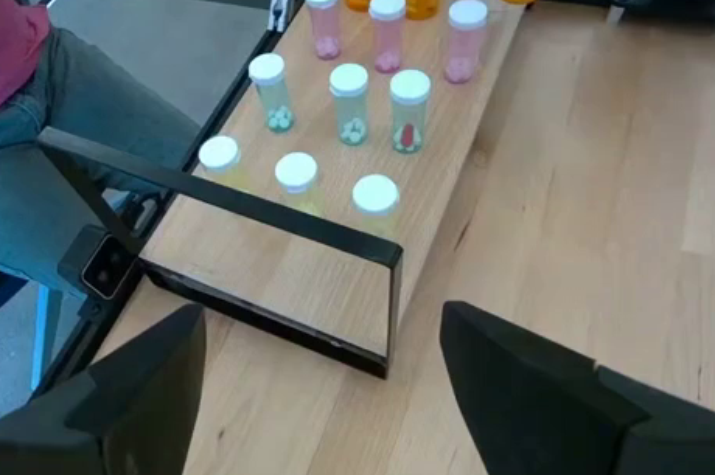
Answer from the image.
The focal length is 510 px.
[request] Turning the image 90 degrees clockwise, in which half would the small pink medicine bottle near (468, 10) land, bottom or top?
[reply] bottom
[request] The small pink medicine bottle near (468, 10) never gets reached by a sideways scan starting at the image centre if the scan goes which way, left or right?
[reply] left
